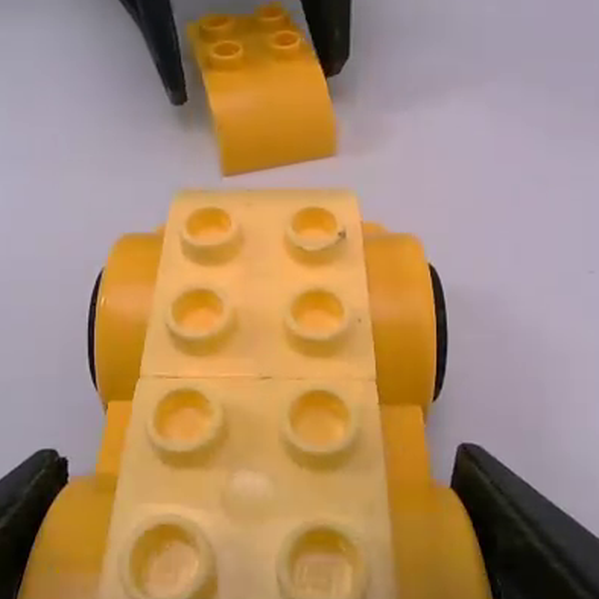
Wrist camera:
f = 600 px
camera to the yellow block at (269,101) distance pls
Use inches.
6.2 inches

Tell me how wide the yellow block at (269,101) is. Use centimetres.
3.1 centimetres

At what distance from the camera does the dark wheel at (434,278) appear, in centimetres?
10.4 centimetres

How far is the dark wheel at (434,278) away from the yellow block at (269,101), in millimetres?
75 millimetres

